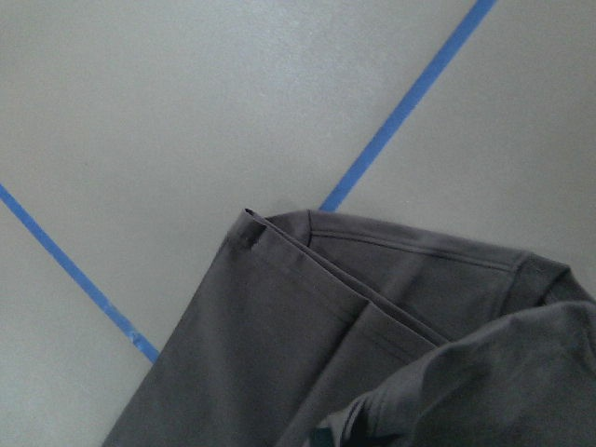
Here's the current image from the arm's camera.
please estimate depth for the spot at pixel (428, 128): The range from the camera to the spot at pixel (428, 128) is 271mm.
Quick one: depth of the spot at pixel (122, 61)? From the lens, the spot at pixel (122, 61) is about 351mm away.
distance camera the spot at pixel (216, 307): The image puts the spot at pixel (216, 307) at a depth of 309mm.
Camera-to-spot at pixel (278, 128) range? The camera sees the spot at pixel (278, 128) at a depth of 303mm.
